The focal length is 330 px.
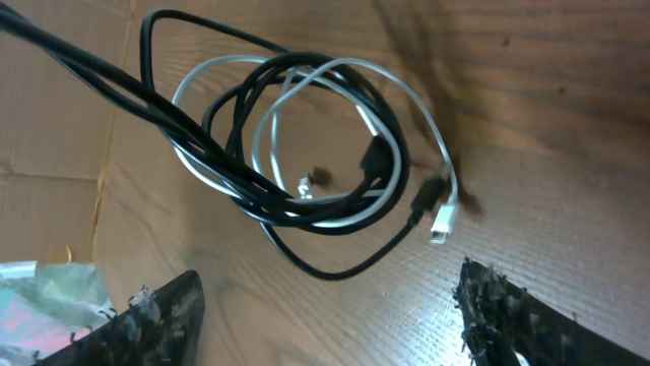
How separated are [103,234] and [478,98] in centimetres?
83.8

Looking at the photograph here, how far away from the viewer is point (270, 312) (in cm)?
30.5

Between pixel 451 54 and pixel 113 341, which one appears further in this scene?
pixel 451 54

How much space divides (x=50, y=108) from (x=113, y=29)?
0.215 meters

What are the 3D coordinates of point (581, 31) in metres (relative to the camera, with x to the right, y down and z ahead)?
(0.125, -0.073, 0.158)

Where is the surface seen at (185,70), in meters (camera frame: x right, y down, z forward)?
(-0.206, -0.167, 0.494)

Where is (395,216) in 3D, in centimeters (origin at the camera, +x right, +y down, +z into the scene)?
(4.9, 2.3, 22.1)

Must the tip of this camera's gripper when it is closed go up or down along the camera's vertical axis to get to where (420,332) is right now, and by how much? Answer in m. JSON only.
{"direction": "down", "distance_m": 0.058}

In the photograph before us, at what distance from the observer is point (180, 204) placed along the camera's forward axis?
46.5cm

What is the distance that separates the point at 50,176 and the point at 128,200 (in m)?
0.244

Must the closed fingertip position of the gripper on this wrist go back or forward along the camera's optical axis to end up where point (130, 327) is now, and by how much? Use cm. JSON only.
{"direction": "back", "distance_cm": 2.4}

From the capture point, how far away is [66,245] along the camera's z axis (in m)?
0.778

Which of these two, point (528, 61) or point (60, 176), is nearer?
point (528, 61)

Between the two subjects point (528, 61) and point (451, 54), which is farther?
point (451, 54)

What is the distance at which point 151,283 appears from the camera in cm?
51.9

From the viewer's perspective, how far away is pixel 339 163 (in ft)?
0.852

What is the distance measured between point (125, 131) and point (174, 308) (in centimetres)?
72.1

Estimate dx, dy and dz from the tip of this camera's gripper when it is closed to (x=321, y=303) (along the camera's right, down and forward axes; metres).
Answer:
(0.000, 0.062, 0.167)

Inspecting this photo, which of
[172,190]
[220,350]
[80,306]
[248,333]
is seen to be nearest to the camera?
[248,333]

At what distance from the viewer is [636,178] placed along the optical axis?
5.51 inches

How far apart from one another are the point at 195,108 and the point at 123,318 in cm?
42.8

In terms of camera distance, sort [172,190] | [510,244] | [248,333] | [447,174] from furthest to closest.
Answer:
[172,190], [248,333], [447,174], [510,244]

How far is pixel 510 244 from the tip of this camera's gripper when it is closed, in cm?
12.5

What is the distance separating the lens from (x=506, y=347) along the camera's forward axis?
0.269 feet

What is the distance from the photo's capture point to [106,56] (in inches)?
28.57

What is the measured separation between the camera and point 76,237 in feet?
2.580

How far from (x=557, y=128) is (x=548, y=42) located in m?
0.045
